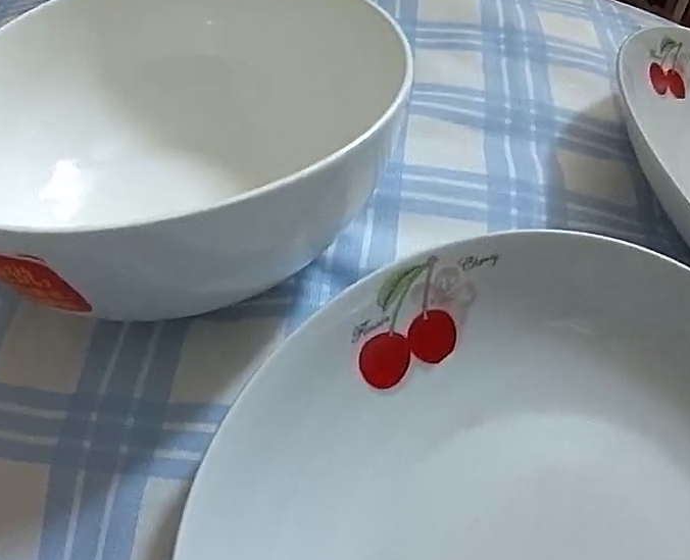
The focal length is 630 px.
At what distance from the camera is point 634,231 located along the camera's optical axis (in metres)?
0.21

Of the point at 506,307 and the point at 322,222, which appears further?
the point at 506,307

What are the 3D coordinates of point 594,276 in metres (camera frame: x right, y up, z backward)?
(0.067, 0.003, -0.161)

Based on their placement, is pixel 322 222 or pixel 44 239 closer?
pixel 44 239

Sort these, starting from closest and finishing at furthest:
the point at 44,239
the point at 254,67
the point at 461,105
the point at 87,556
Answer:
the point at 44,239 → the point at 87,556 → the point at 254,67 → the point at 461,105

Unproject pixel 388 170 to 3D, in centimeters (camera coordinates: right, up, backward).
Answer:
(1.5, 3.8, -21.5)

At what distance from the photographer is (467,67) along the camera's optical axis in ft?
0.83

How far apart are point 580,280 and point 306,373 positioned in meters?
0.08

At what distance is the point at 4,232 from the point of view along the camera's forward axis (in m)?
0.11

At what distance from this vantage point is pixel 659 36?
24.0 centimetres

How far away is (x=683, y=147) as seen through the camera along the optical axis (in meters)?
0.23

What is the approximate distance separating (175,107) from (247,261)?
10.0 centimetres

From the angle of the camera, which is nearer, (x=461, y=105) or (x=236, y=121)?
(x=236, y=121)

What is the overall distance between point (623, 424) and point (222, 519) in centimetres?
11.1

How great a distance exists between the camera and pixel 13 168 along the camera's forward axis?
0.17 meters

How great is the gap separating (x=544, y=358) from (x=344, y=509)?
0.07 metres

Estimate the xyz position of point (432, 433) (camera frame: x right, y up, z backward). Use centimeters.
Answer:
(2.3, -3.9, -16.0)

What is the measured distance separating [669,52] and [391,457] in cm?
22.2

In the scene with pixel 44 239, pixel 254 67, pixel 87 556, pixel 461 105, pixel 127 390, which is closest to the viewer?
pixel 44 239

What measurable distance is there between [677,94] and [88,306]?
0.25 metres

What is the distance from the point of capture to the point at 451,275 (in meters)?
0.16

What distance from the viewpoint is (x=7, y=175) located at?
6.68 inches

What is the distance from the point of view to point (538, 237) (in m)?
0.16
